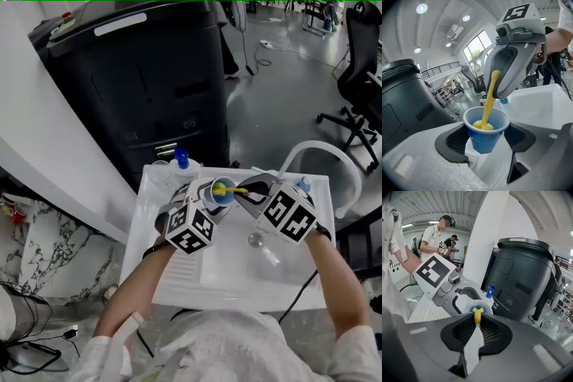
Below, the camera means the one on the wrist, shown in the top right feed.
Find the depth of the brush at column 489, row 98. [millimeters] 80 mm.
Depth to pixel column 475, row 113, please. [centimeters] 12 cm.
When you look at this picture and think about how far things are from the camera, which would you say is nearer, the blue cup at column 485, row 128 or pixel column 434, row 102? The blue cup at column 485, row 128.
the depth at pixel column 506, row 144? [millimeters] 164 mm.
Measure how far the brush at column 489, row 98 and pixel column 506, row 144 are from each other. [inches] 9 in.
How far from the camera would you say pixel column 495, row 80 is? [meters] 0.07 m.
